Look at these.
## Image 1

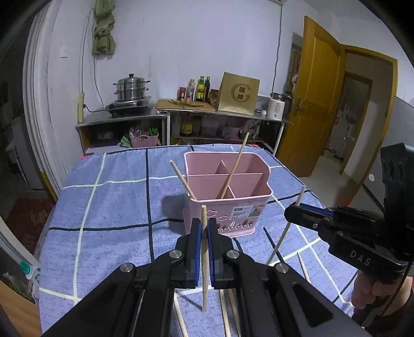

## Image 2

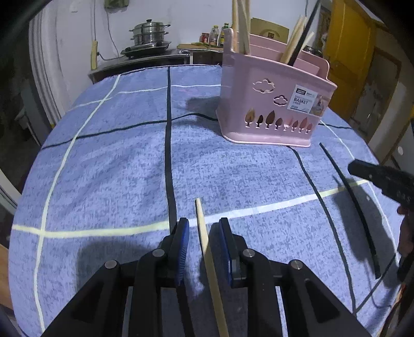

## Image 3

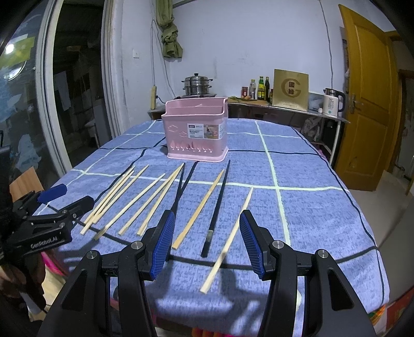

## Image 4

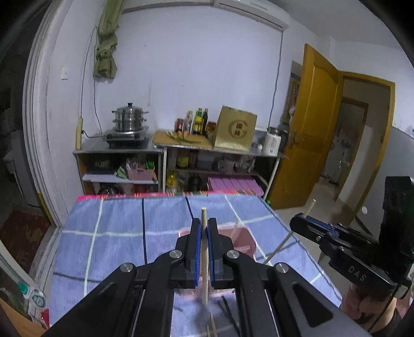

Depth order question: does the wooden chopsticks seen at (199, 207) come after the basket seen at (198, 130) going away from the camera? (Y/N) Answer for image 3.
N

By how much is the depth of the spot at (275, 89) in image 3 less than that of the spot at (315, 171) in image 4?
65.9 cm

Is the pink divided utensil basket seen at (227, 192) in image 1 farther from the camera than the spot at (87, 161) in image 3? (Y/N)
N

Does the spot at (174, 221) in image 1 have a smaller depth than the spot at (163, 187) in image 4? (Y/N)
Y

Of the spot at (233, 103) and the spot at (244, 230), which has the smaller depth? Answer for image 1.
the spot at (244, 230)

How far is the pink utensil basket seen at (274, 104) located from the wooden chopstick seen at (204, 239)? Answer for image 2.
16.0 cm

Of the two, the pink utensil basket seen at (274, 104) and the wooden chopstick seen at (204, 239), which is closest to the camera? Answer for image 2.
the wooden chopstick

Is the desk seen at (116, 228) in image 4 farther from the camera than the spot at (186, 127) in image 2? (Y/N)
Y

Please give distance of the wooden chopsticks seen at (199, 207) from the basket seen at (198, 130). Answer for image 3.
17.8 cm

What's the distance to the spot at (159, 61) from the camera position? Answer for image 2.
82.4 cm

